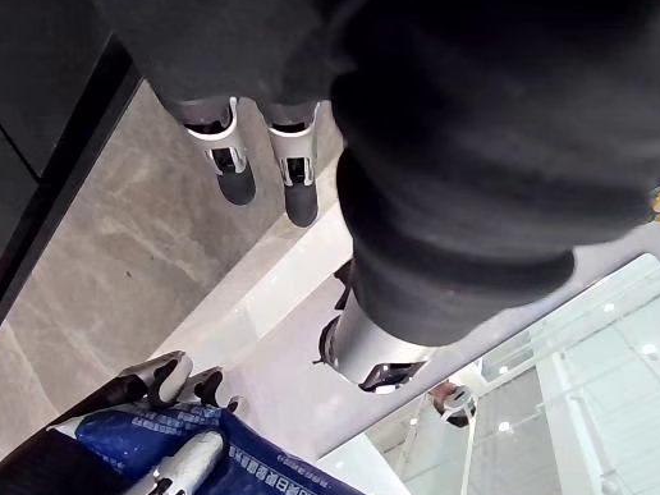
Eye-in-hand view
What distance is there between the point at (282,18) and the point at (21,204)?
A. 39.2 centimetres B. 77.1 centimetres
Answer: A
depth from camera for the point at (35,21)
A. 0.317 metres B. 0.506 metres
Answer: A
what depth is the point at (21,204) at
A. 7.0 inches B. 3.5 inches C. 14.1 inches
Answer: C
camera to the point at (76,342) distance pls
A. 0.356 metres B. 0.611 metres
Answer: A
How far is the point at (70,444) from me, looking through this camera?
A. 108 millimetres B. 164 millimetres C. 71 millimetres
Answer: B
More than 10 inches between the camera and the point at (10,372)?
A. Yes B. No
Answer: A
